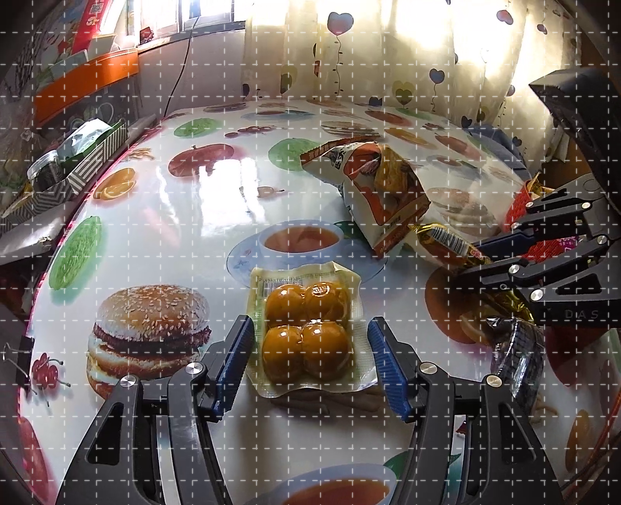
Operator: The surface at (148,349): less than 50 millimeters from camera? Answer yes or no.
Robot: No
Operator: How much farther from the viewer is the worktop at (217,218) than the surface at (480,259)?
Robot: 49 millimeters more distance.
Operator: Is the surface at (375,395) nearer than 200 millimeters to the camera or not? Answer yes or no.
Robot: Yes
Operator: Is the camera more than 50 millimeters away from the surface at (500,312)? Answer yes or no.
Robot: Yes
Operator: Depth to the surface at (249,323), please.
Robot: About 106 millimeters from the camera.
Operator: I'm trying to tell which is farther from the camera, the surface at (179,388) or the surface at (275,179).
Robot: The surface at (275,179), it's more distant.
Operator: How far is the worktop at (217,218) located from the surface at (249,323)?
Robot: Approximately 105 millimeters.
